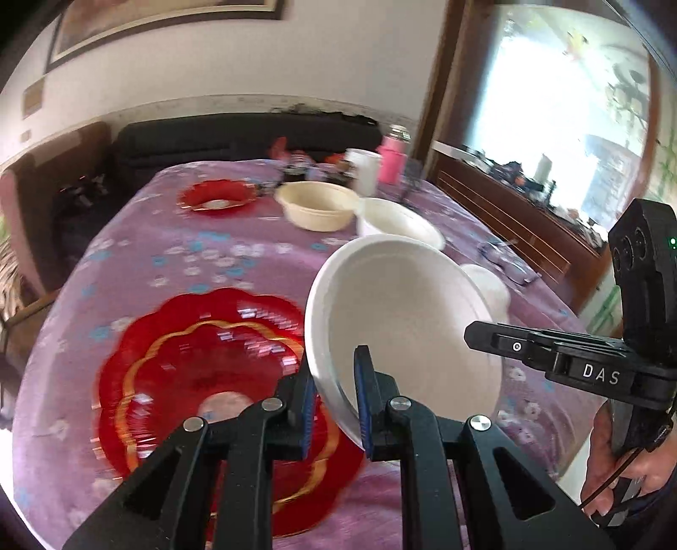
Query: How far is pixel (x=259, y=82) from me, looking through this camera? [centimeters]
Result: 126.9 centimeters
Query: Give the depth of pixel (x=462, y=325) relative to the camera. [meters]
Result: 0.161 meters
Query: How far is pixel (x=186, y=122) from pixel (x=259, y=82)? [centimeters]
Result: 54.2 centimeters
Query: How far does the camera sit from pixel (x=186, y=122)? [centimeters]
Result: 114.7 centimeters
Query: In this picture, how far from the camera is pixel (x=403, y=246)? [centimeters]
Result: 15.0 centimeters
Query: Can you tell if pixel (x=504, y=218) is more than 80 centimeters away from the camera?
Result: Yep
